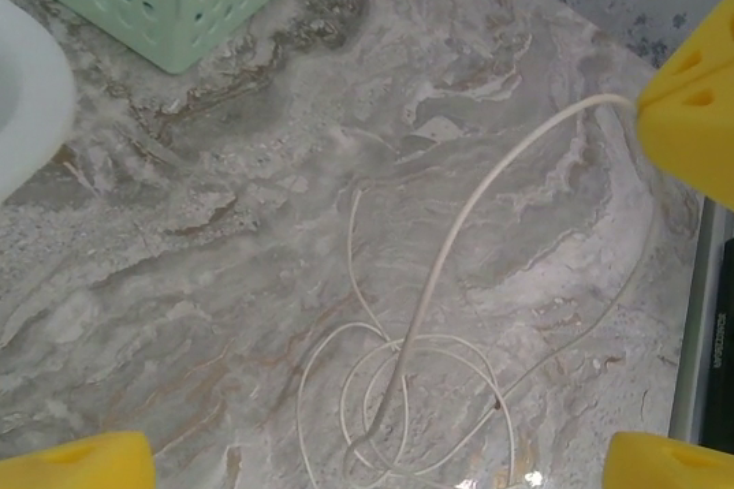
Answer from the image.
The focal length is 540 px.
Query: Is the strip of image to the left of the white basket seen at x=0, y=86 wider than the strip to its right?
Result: No.
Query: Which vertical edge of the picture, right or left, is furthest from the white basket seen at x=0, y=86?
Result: Right.
